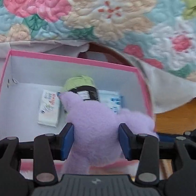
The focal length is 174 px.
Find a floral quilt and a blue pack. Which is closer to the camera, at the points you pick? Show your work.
Floral quilt: pixel (105, 1), depth ≈ 26.6 cm
Blue pack: pixel (114, 101), depth ≈ 42.6 cm
Comparison: 26.6 < 42.6
Closer to the camera: floral quilt
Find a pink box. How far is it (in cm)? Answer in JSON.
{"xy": [70, 60], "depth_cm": 34.8}
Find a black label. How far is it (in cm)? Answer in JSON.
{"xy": [87, 92], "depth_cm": 35.4}
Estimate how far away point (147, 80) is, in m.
0.420
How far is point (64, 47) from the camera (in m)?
0.399
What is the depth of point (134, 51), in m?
0.379
